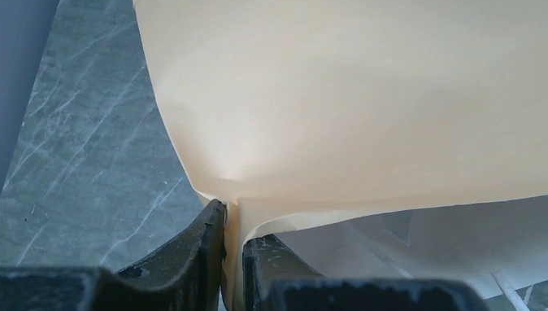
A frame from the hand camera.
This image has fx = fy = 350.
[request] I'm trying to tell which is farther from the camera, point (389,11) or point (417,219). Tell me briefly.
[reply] Comparing point (417,219) and point (389,11), the more distant object is point (417,219).
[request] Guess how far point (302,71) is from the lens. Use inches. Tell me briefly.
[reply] Looking through the camera, point (302,71) is about 9.3 in away.
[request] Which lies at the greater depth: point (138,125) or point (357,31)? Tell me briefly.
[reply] Of the two, point (138,125) and point (357,31), the farther is point (138,125).
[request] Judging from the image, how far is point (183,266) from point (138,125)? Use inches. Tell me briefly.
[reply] distance from point (183,266) to point (138,125) is roughly 11.7 in
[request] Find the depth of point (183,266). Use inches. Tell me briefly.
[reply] From where the picture was taken, point (183,266) is about 3.0 in away.
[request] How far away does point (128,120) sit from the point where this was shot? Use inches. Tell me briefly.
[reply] Seen from the camera, point (128,120) lies at a depth of 13.6 in.
